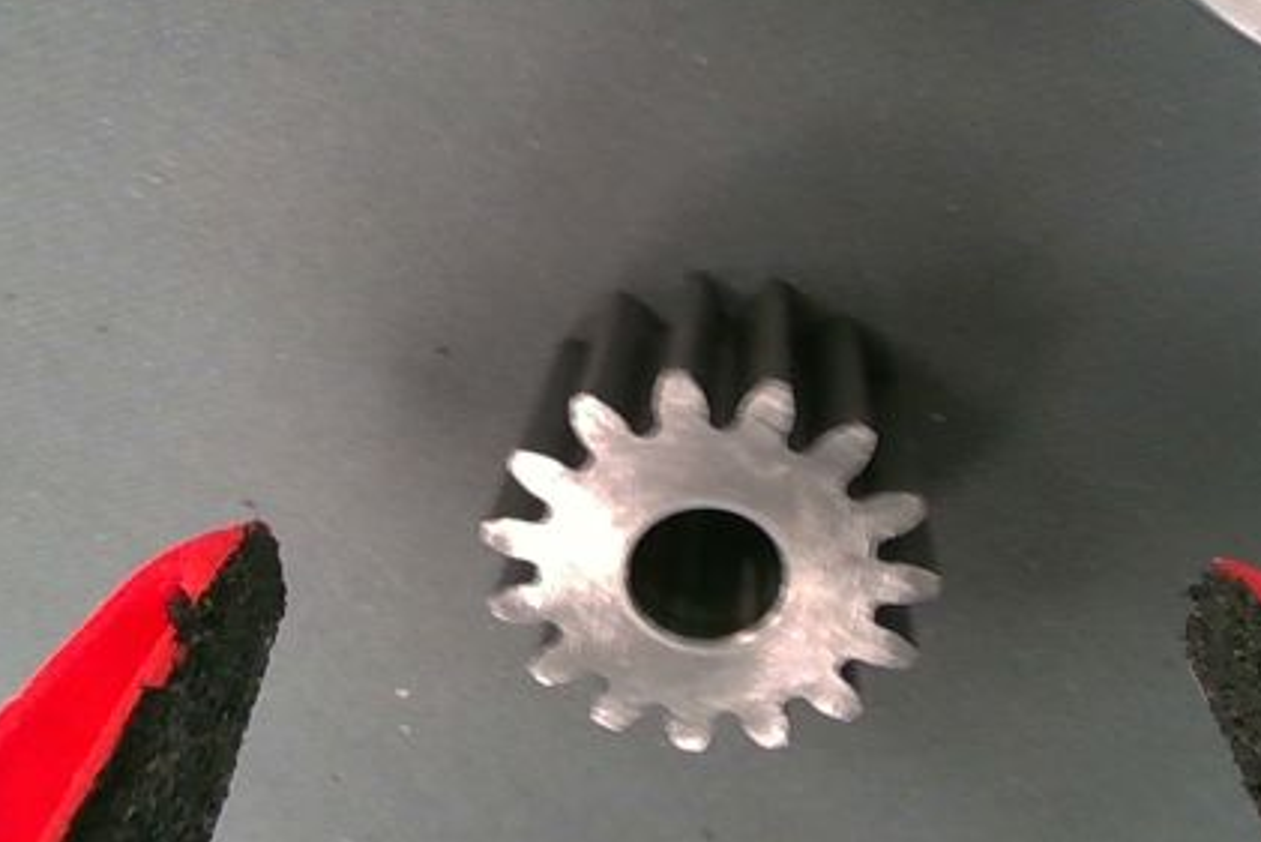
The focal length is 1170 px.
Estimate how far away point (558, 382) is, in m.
0.117
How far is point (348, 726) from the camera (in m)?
0.150
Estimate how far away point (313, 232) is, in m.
0.124
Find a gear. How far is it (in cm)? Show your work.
Location: (708, 570)
Endpoints: (613, 307), (779, 744)
Apparent size = √((779 - 613)² + (744 - 307)²) = 467 px
True size ≈ 4.6 cm
Distance from the camera = focal length · true size / apparent size = 1170 · 4.6 / 467 = 11.5 cm
